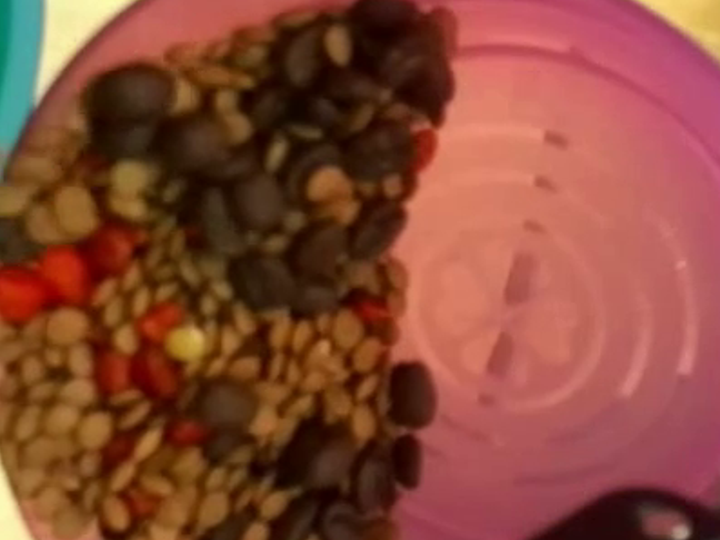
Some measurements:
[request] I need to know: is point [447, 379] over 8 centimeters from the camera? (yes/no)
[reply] yes
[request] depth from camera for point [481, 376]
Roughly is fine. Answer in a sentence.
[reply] Measured from the camera, point [481, 376] is 19 centimeters away.
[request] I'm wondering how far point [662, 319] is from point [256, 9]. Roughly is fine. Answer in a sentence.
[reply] Point [662, 319] lies at a distance from point [256, 9] of about 7 centimeters.
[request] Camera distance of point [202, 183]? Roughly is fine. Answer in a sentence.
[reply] The z-distance from the camera to point [202, 183] is 18 centimeters.
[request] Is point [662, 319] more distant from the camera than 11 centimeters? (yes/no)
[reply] yes
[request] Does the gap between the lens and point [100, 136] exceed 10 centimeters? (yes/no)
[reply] yes
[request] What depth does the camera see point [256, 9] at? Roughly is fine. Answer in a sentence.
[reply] The distance between the lens and point [256, 9] is 18 centimeters.
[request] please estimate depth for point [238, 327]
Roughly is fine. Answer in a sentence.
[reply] Relative to the camera, point [238, 327] sits at a depth of 18 centimeters.
